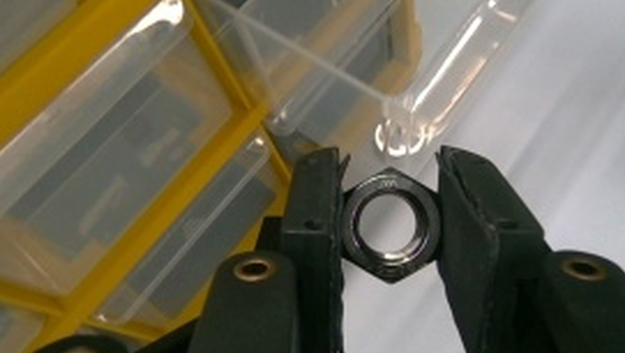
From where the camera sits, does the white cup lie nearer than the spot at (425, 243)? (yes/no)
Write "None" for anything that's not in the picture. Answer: None
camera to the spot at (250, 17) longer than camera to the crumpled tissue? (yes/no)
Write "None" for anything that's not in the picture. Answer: None
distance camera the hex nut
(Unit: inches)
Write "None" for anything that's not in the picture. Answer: approximately 13.0 inches
